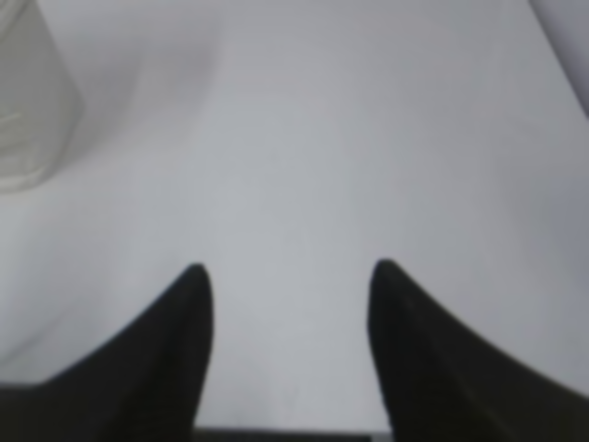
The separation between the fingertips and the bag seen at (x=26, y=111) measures 327 mm.
